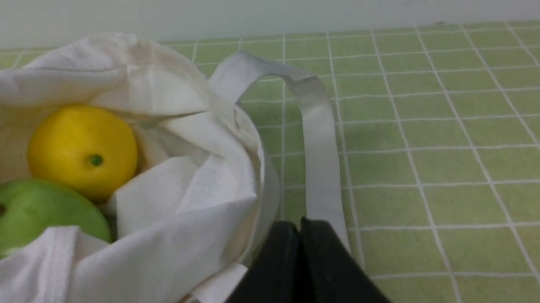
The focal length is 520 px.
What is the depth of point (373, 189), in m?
0.370
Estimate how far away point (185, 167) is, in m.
0.318
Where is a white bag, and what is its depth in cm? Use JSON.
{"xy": [179, 229], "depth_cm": 23.5}
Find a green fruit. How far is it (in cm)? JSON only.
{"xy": [28, 215], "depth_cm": 25.1}
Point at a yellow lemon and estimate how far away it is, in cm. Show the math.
Pixel: (82, 149)
Edge pixels: (35, 129), (138, 171)
Size in the image = √((138 - 35)² + (171 - 129)²) = 111 px
Real size ≈ 6.3 cm
Distance = focal length · real size / size in the image = 520 · 6.3 / 111 = 29.5 cm
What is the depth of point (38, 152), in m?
0.297
